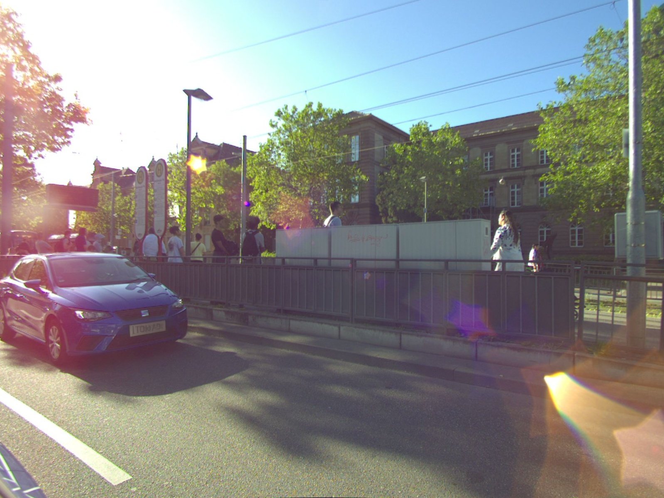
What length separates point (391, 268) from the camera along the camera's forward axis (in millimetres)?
5673

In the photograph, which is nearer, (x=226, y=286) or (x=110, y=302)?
(x=110, y=302)

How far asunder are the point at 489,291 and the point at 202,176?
25909mm

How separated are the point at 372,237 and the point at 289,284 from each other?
174 cm

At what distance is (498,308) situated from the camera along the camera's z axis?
487cm

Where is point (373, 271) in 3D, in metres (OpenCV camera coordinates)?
(0.59, 0.31, 5.89)

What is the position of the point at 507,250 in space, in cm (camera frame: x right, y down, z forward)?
(266, 1, 631)

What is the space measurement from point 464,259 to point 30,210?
5934 cm

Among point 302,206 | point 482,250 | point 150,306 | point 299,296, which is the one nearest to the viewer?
point 482,250

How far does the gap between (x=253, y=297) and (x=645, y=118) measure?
19.6 feet

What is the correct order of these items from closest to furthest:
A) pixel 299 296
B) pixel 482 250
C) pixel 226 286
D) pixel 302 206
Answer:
pixel 482 250 < pixel 299 296 < pixel 226 286 < pixel 302 206

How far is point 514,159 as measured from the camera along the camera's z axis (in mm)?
49364

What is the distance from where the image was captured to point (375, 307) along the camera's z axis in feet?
19.0

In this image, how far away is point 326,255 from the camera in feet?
21.3

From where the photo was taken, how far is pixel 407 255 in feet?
18.6

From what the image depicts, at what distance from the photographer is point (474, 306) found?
5.11 metres

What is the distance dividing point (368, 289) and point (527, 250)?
8.31 feet

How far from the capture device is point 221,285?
7879 mm

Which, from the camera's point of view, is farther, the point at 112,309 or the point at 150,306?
the point at 150,306

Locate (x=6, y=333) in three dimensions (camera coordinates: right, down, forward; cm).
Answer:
(-579, 147, 730)

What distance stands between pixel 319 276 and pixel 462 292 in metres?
2.25

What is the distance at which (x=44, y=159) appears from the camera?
70.0ft

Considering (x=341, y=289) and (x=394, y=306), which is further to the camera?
(x=341, y=289)
